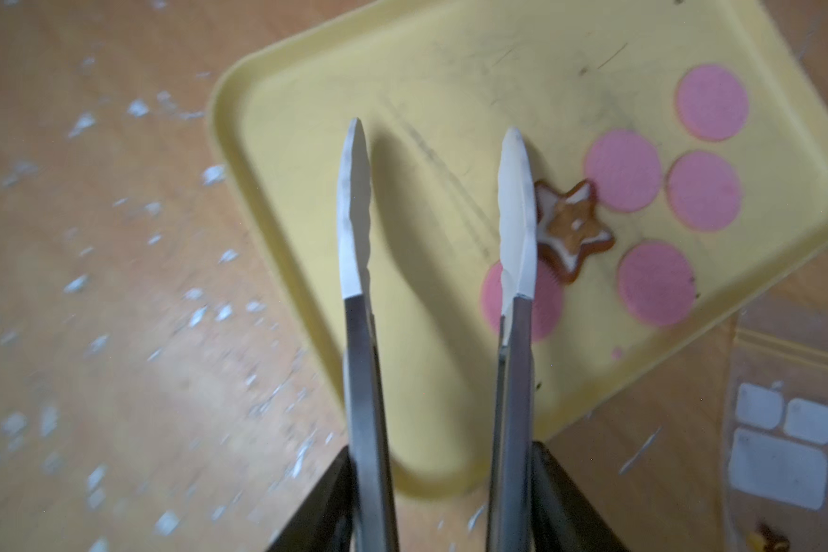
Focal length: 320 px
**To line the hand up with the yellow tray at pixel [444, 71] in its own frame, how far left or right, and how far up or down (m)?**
To center the yellow tray at pixel [444, 71] on the tool axis, the gripper moves 0.003 m right and 0.106 m up.

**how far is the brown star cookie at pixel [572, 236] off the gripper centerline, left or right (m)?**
0.065 m right to line up with the brown star cookie at pixel [572, 236].

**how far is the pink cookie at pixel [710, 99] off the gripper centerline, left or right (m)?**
0.160 m right to line up with the pink cookie at pixel [710, 99].

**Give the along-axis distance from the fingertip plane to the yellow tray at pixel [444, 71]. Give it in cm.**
About 14.1 cm along the axis.

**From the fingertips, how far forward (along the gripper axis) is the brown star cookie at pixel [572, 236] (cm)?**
Something like 8.4 cm.

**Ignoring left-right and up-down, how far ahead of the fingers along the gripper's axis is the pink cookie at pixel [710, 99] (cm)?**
15.0 cm forward.

